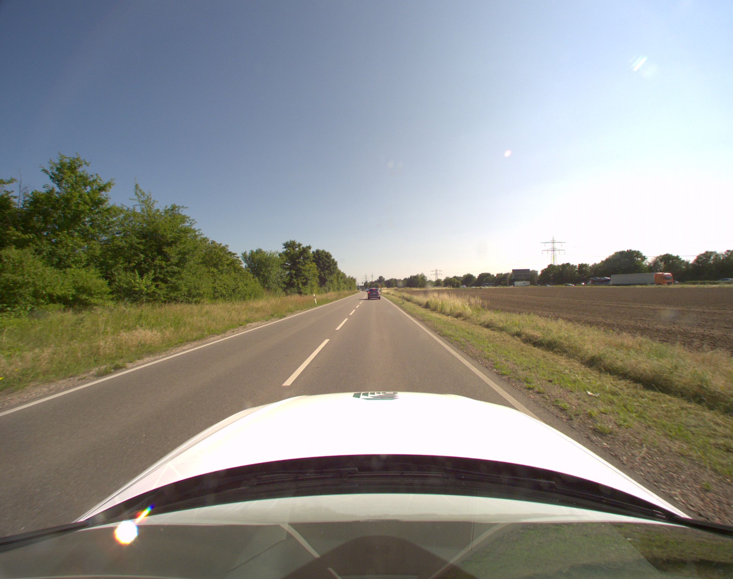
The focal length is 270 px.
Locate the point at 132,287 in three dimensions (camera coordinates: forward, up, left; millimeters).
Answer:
(11326, 3, 9861)

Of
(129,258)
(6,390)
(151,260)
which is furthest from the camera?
(151,260)

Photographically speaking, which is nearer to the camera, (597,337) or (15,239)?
(597,337)

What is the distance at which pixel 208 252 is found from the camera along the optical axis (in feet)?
54.1

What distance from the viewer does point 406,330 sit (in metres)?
9.73

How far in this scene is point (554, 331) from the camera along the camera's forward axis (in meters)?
8.53

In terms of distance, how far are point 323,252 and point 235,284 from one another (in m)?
36.5

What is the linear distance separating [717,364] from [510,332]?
473cm

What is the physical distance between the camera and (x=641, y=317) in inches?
631

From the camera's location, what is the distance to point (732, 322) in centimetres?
1263

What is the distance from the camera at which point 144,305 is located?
37.5 ft

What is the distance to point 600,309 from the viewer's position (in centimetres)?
2220

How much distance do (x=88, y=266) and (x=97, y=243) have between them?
104 centimetres

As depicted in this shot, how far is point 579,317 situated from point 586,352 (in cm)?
1353

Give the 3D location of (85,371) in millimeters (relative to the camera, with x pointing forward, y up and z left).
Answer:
(5247, -1584, 5466)

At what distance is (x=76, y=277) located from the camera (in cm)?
928

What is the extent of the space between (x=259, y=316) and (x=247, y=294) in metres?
5.96

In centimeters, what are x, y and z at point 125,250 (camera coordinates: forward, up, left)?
(1104, 147, 991)

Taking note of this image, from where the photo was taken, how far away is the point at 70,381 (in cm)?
480

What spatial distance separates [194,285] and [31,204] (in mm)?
6125

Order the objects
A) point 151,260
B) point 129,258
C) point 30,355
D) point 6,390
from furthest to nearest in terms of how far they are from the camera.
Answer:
point 151,260
point 129,258
point 30,355
point 6,390

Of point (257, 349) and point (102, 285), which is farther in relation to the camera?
point (102, 285)

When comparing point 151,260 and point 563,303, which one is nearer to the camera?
point 151,260
